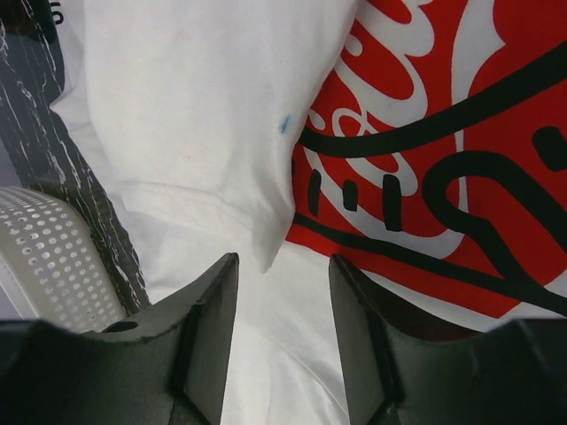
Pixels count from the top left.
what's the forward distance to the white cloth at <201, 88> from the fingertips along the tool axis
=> 7.2 cm
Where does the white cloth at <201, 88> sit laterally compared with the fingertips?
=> left: 3.9 cm
